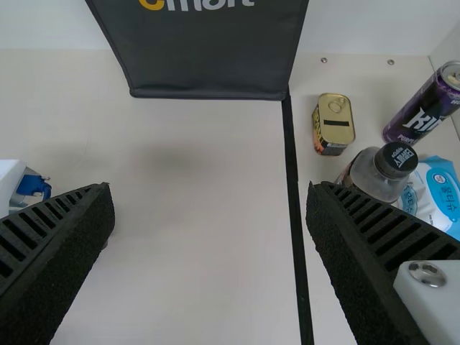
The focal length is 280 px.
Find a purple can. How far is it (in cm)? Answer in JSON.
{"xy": [435, 102], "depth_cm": 39.8}
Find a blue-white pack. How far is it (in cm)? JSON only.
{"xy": [430, 197], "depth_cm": 41.4}
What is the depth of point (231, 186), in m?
0.469
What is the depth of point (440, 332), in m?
0.054
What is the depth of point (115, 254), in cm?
42.2
